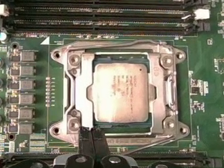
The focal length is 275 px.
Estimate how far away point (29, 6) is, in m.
0.212
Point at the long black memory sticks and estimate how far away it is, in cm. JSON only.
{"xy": [99, 5], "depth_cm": 21.4}
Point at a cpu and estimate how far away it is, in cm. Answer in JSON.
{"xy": [120, 93], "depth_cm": 20.0}
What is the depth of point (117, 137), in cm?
20.1
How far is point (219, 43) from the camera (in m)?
0.217
